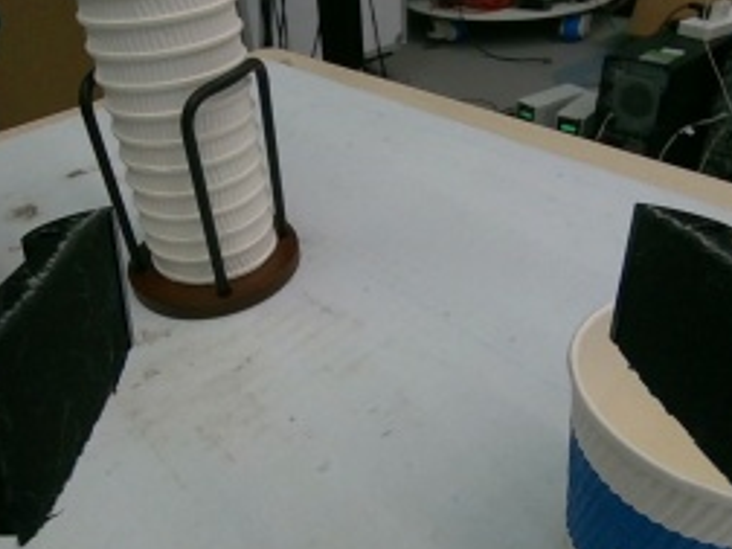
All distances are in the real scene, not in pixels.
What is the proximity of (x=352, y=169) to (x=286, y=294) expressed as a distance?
163 millimetres

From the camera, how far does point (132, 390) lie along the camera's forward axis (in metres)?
0.31

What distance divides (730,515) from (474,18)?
2910 mm

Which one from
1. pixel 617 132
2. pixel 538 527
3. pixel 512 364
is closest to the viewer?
pixel 538 527

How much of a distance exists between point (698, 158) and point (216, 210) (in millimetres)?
1658

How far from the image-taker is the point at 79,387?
8.5cm

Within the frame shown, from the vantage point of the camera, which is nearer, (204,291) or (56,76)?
(204,291)

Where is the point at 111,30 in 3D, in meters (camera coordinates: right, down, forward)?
(-0.116, -0.112, 0.280)

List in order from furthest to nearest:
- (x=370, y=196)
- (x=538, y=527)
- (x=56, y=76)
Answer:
(x=56, y=76) > (x=370, y=196) > (x=538, y=527)

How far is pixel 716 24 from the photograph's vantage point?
1611 mm

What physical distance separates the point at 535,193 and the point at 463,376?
0.618 ft

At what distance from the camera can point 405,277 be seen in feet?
1.23

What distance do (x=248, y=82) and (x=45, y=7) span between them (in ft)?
5.66

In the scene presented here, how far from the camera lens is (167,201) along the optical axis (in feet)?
1.08

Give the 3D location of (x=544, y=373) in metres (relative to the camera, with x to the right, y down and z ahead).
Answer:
(0.085, 0.047, 0.308)

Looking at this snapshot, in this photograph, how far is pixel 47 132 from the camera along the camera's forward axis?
0.60m

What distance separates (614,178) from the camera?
46.0 centimetres

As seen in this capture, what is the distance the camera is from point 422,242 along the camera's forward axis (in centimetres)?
40.6

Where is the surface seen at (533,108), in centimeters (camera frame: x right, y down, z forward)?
(48.0, -48.1, 186.7)

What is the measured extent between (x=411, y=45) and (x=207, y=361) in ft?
9.46

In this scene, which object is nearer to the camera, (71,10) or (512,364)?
(512,364)

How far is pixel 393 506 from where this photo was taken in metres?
0.25

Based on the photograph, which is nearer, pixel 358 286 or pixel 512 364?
pixel 512 364
